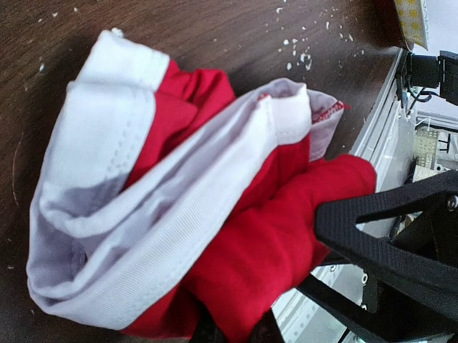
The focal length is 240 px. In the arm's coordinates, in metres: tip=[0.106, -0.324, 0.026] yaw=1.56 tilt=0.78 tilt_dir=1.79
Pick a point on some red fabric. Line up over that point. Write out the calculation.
Red fabric: at (265, 250)
Where the gripper would land: (207, 279)
Gap right in the picture ≈ 0.000 m
Gap up in the picture ≈ 0.033 m
Picture right, in the arm's axes = (cos(yaw), sin(yaw)) = (cos(1.56), sin(1.56)) = (0.011, 1.000)
Picture up, in the arm's axes = (-sin(yaw), cos(yaw)) = (-1.000, 0.011)
Move = gap right * picture right + gap up * picture up = 0.000 * (0.011, 1.000) + 0.033 * (-1.000, 0.011) = (-0.033, 0.000) m
Goal = tip + move = (0.106, -0.324) + (-0.033, 0.000) = (0.073, -0.324) m
Length of the move = sqrt((-0.033)^2 + 0.000^2) = 0.033 m
Lined up already (within 0.02 m)? 0.033 >= 0.02, so no
